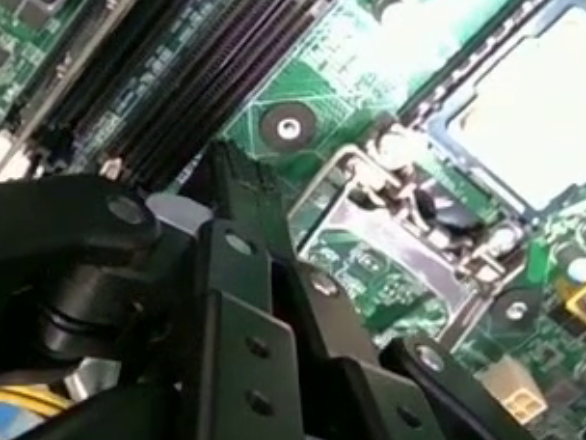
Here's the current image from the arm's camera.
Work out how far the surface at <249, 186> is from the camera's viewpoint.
6 inches
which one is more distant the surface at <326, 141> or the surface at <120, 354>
the surface at <326, 141>
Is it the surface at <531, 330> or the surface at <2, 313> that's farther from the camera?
the surface at <531, 330>
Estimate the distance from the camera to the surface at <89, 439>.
3 inches
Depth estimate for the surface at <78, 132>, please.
6 inches
